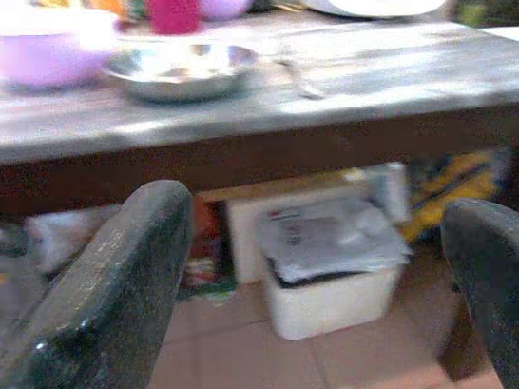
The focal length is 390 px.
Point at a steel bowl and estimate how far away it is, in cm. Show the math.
Location: (144, 69)
Endpoints: (106, 71), (249, 71)
Size in pixels = 249 - 106 = 143 px
Real size ≈ 14.2 cm
Distance = focal length · real size / size in pixels = 390 · 14.2 / 143 = 38.7 cm
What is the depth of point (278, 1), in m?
0.89
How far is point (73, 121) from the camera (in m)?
0.34
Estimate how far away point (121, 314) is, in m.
0.06
